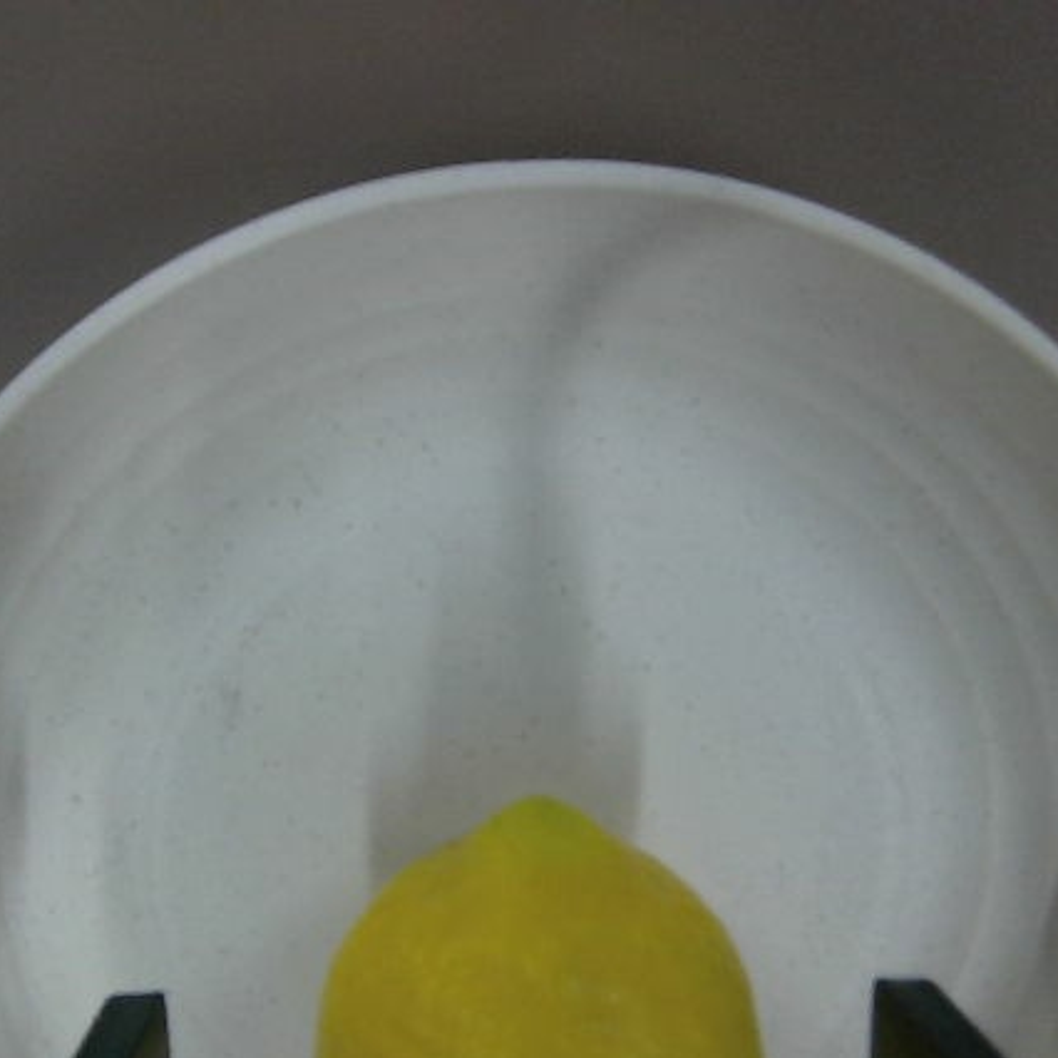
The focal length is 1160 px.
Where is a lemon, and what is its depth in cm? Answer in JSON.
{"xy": [540, 1024], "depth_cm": 12.6}
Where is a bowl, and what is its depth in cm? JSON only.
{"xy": [629, 490], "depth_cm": 16.6}
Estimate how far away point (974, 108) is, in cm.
16.0
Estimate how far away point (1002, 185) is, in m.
0.16
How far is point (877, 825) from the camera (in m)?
0.18
